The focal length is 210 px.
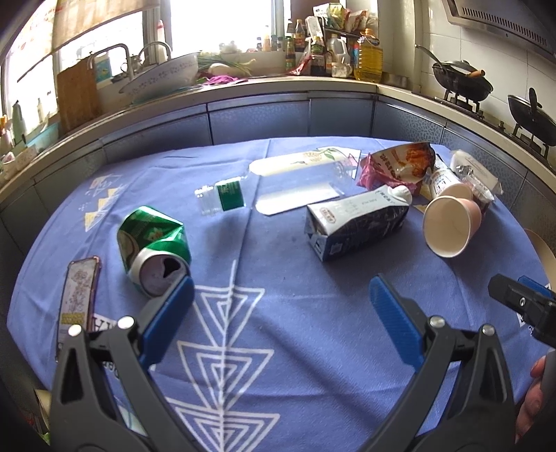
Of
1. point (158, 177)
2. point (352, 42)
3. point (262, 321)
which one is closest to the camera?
point (262, 321)

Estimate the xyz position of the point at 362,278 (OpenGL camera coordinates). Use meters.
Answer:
(0.083, -0.059, -0.202)

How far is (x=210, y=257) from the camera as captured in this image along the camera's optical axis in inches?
8.95

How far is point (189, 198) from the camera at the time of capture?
0.312 m

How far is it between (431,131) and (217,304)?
89.8cm

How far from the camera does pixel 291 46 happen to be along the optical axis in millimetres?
962

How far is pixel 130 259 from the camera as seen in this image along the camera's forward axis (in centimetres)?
19.5

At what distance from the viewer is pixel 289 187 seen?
0.319 meters

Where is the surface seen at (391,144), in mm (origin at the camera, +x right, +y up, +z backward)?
(262, 180, -437)

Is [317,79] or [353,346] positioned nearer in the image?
[353,346]

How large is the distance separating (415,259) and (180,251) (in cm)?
25.2

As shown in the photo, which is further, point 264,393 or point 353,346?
point 353,346

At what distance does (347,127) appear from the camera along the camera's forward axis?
0.869 m

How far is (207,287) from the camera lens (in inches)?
7.87

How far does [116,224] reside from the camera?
10.49 inches

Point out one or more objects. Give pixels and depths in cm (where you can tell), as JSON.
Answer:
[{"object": "phone", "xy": [78, 296]}, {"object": "clear bottle", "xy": [278, 184]}, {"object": "dark milk carton", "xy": [358, 219], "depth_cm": 19.7}, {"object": "crushed green can", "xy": [153, 243], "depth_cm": 17.1}, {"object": "blue tablecloth", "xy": [278, 278], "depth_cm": 20.8}, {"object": "snack bag", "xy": [400, 163], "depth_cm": 27.8}]

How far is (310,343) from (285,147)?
36.9cm

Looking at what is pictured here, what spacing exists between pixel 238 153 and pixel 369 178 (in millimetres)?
271
